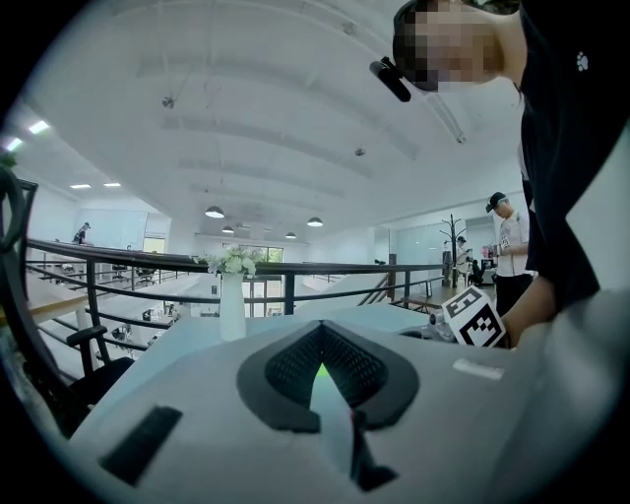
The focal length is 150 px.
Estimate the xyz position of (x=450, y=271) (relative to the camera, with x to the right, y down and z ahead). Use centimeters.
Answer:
(249.0, 41.1, 229.6)

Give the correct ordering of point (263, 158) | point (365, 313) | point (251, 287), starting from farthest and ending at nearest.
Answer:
point (251, 287)
point (263, 158)
point (365, 313)

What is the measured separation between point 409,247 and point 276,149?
17.160 feet

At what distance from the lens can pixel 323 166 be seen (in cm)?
404.0

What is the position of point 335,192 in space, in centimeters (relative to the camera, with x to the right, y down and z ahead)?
(56.8, -216.0, 536.4)

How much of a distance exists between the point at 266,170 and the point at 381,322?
490.0 centimetres

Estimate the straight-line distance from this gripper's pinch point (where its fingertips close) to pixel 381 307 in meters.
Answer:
0.981

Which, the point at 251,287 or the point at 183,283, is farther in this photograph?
the point at 251,287

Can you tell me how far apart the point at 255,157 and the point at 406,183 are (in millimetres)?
4227

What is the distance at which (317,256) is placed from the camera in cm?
621.4

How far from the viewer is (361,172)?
13.345 ft

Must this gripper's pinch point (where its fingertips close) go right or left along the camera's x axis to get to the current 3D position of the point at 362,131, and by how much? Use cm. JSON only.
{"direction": "right", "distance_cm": 91.7}

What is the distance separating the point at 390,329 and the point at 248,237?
6620mm

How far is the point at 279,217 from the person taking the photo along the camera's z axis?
6349mm

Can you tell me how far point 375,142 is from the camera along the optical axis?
2926 mm

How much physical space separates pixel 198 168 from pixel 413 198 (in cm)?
611.1

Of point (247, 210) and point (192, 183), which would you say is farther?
point (247, 210)

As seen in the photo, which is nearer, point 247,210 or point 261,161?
point 261,161

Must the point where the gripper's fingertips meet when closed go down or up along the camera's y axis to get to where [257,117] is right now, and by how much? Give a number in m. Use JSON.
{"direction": "up", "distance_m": 2.781}

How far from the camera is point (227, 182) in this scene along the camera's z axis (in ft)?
14.092

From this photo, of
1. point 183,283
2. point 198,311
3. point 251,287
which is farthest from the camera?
point 251,287

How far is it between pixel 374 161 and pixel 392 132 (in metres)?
1.163

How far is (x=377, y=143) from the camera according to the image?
116.09 inches

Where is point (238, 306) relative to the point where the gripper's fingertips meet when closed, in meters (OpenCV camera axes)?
(-0.286, 0.141, 0.343)

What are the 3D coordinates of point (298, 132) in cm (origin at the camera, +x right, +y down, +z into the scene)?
(-48.0, -264.9, 282.2)

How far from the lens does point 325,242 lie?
19.799ft

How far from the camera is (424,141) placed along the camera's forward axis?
2.512 m
